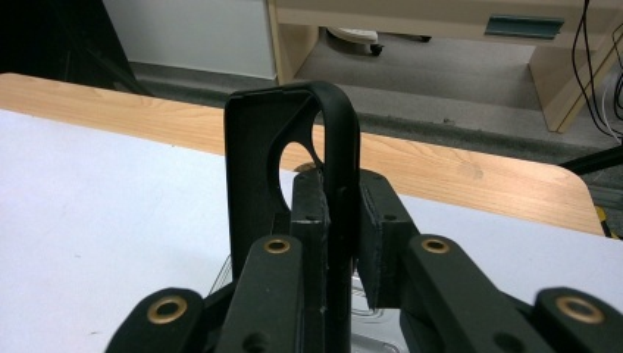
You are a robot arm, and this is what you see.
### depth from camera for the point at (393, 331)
194 mm

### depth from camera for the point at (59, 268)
237 mm

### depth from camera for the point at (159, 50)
1554 mm

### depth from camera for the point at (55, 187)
295 mm

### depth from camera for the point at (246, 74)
1502 mm

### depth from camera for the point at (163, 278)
228 mm

